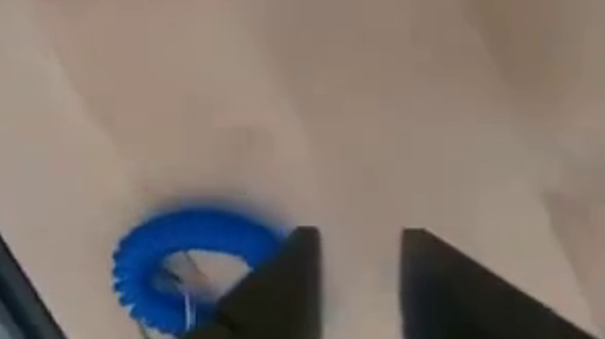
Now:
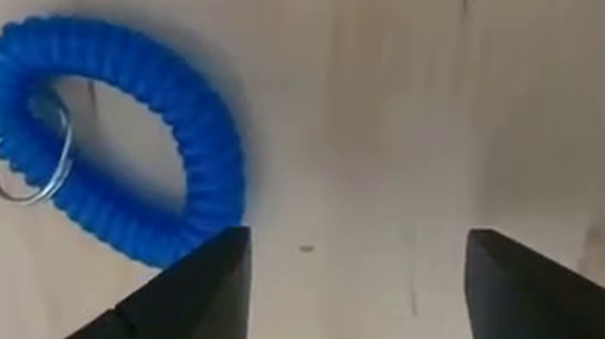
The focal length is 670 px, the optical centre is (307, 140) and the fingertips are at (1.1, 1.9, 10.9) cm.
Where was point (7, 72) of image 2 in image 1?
[133, 270]
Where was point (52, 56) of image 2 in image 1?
[154, 247]
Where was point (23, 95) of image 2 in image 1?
[148, 280]
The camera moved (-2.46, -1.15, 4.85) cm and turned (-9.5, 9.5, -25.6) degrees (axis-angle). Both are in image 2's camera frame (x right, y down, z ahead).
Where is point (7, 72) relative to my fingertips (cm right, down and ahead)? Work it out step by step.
In image 1: (133, 270)
Lens distortion: small
With the camera's turn undone = (133, 270) rotated by (9.5, -9.5, 25.6) degrees = (-4, 48)
Shift in y = 48 − 72 = -24 px
Pixels from centre = 48 − 140 = -92 px
Depth = (focal length × move down − pixels from centre × move ahead) / shift = (670 × (-1.15) − (-92) × 4.85) / (-24) = (-770.5 − (-446.2)) / (-24) = -324.3 / (-24) = 13.5 cm
Right of the camera = (x − centre x) × depth / focal length = (7 − 307) × 13.5 / 670 = -6.0 cm
Down from the camera = (y − centre y) × depth / focal length = (72 − 140) × 13.5 / 670 = -1.4 cm
Offset = (right, down, depth) − fingertips = (-6.0, -1.4, 13.5) − (1.1, 1.9, 10.9) = (-7.1, -3.3, 2.6) cm
Is that point where the fingertips would close? no
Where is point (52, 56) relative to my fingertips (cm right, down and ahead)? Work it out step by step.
In image 1: (154, 247)
Lens distortion: small
With the camera's turn undone = (154, 247) rotated by (9.5, -9.5, 25.6) degrees = (27, 36)
Shift in x = 27 − 52 = -25 px
Pixels from centre = 27 − 307 = -280 px
Depth = (focal length × move right − pixels from centre × move ahead) / shift = (670 × (-2.46) − (-280) × 4.85) / (-25) = (-1648.2 − (-1358)) / (-25) = -290.2 / (-25) = 11.6 cm
Right of the camera = (x − centre x) × depth / focal length = (52 − 307) × 11.6 / 670 = -4.4 cm
Down from the camera = (y − centre y) × depth / focal length = (56 − 140) × 11.6 / 670 = -1.5 cm
Offset = (right, down, depth) − fingertips = (-4.4, -1.5, 11.6) − (1.1, 1.9, 10.9) = (-5.5, -3.4, 0.7) cm
Is that point where the fingertips would close? no
